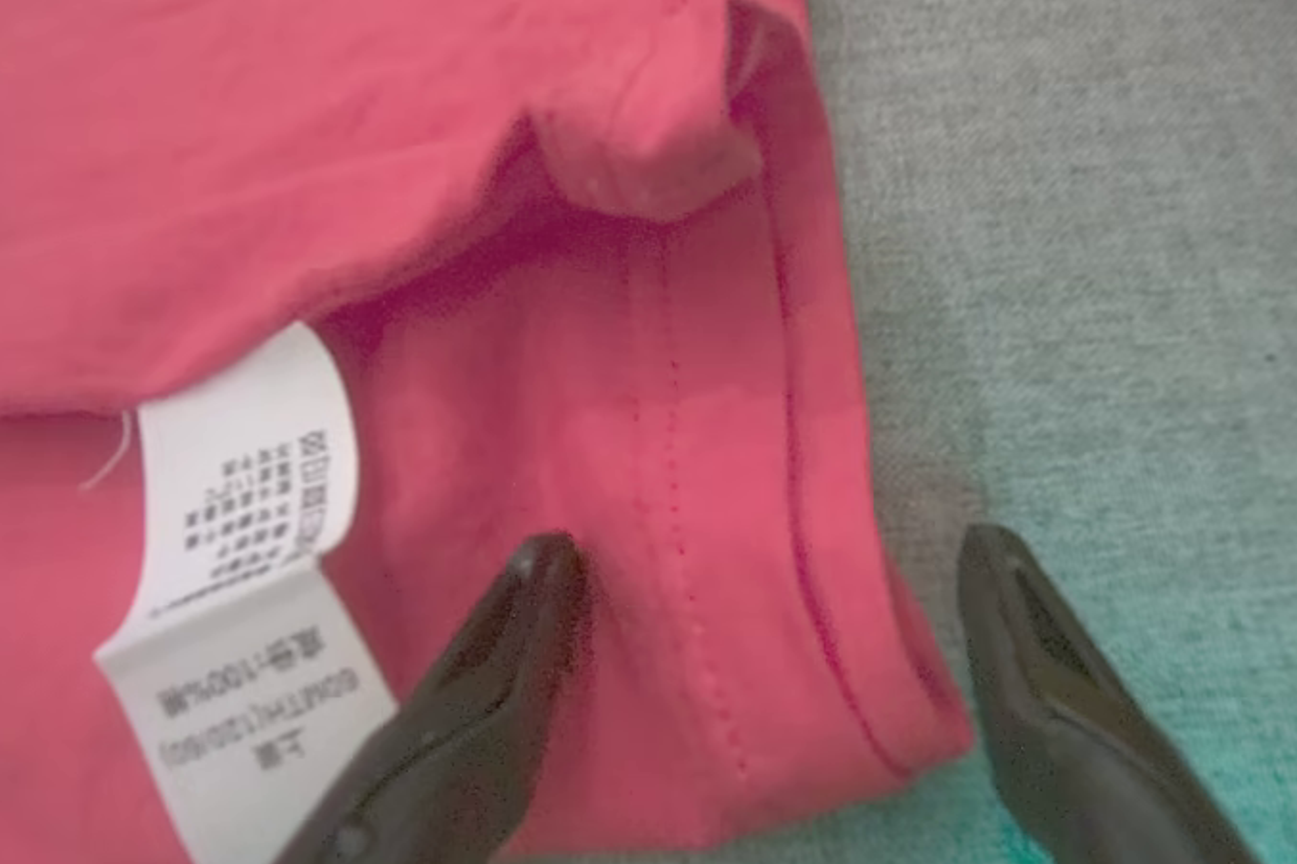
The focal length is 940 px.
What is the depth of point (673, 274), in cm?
10.8
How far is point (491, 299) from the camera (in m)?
0.113
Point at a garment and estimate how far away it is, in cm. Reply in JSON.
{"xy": [236, 48], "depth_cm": 14.4}
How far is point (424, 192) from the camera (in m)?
0.111
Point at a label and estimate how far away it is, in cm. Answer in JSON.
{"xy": [236, 661], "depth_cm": 8.8}
